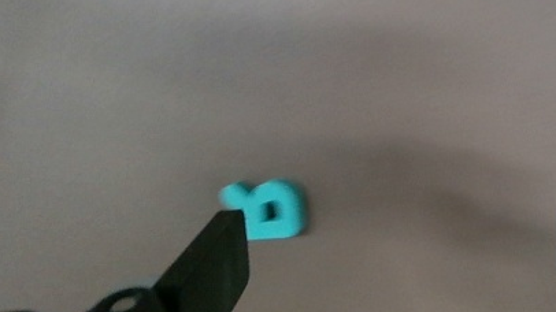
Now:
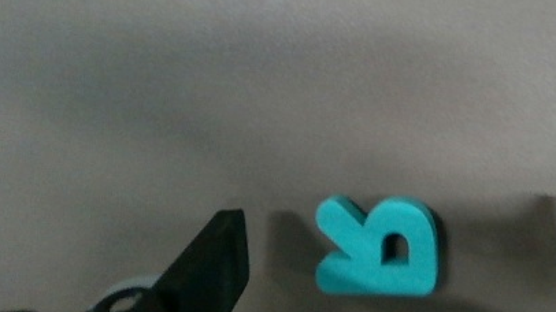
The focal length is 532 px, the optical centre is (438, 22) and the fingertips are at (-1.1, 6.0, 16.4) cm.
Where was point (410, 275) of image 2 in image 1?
[280, 227]
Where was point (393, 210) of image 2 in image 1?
[270, 187]
